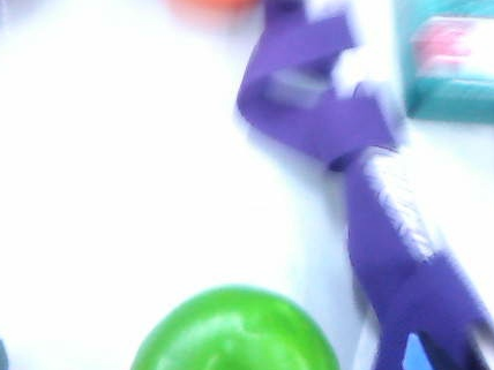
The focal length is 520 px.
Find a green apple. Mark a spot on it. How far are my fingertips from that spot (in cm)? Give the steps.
Where the fingertips would meet: at (206, 339), depth ≈ 9.6 cm
Green apple: at (232, 356), depth ≈ 17.7 cm
Forward = object depth - fingertip depth = 17.7 - 9.6 = 8.1 cm
Right of the fingertips ≈ 0.1 cm
Down from the fingertips ≈ 3.7 cm
Distance = √(forward² + right² + down²) = √(8.1² + 0.1² + 3.7²) = 8.9 cm
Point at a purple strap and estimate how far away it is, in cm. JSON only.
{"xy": [342, 114], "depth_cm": 24.7}
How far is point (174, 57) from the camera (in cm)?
35.0
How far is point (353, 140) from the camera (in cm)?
24.0
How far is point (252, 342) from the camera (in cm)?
17.9
